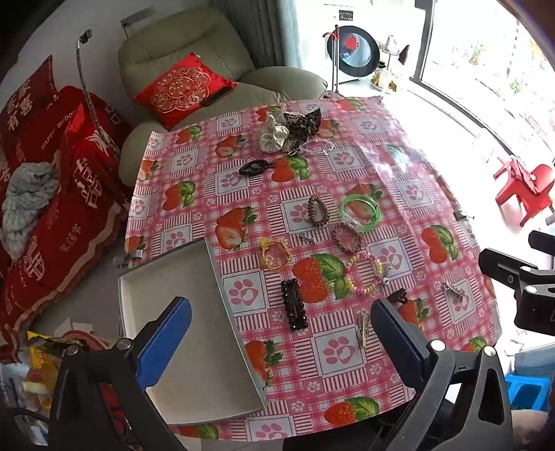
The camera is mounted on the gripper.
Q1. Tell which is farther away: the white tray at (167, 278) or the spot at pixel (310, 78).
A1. The spot at pixel (310, 78)

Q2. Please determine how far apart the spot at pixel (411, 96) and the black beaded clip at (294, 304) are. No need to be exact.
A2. Roughly 248 centimetres

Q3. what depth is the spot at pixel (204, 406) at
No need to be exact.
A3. Roughly 25 centimetres

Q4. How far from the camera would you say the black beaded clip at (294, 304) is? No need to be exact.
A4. Roughly 31 centimetres

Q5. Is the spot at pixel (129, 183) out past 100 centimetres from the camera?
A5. No

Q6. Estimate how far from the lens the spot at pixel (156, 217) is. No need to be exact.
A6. Roughly 43 centimetres

